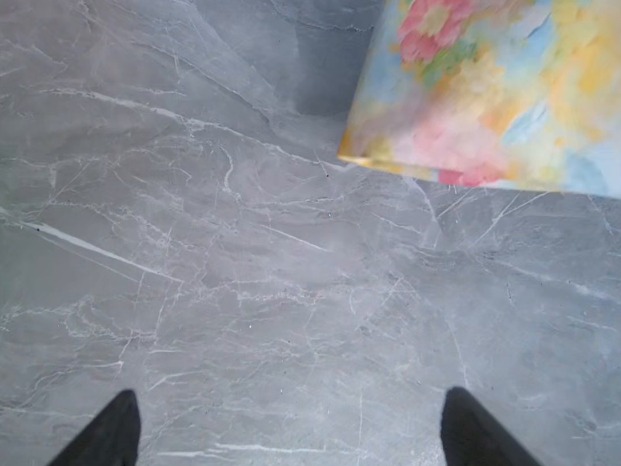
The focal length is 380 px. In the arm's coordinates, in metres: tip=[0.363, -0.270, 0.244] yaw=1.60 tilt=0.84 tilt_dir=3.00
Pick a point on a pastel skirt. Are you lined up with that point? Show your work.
Pastel skirt: at (532, 82)
Where the gripper would land if lowered vertically: (243, 365)
Gap right in the image ≈ 0.138 m
Gap up in the image ≈ 0.139 m
Image right, in the arm's axes = (cos(yaw), sin(yaw)) = (cos(1.60), sin(1.60)) = (-0.029, 1.000)
Image up, in the arm's axes = (-sin(yaw), cos(yaw)) = (-1.000, -0.029)
Move = gap right * image right + gap up * image up = 0.138 * (-0.029, 1.000) + 0.139 * (-1.000, -0.029) = (-0.143, 0.134) m
Goal = tip + move = (0.363, -0.270) + (-0.143, 0.134) = (0.220, -0.136) m
Length of the move = sqrt((-0.143)^2 + 0.134^2) = 0.196 m
Lined up (within 0.02 m)? 0.196 >= 0.02, so no
